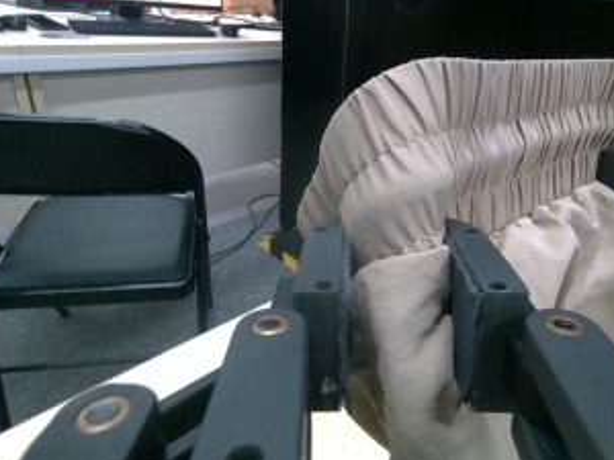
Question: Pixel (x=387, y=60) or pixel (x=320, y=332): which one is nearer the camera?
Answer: pixel (x=320, y=332)

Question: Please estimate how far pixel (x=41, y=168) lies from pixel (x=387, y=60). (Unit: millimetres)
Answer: 1031mm

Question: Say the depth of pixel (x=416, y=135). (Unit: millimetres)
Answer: 110mm

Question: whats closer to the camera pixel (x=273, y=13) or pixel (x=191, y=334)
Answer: pixel (x=191, y=334)

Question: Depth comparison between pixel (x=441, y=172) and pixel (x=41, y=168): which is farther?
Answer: pixel (x=41, y=168)

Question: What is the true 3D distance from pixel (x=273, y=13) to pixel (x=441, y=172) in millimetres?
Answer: 2110mm

